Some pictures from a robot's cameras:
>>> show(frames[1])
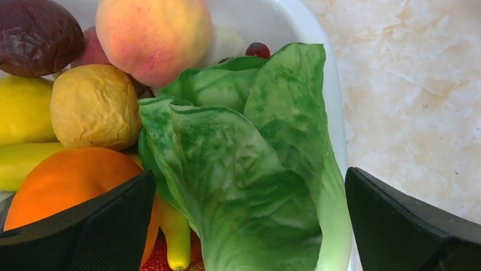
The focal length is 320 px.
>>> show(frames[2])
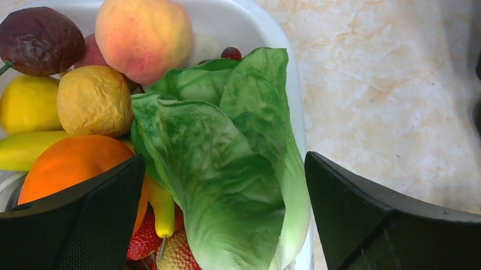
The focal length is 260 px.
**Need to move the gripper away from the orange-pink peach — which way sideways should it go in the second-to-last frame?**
right

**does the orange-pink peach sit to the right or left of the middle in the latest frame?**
left

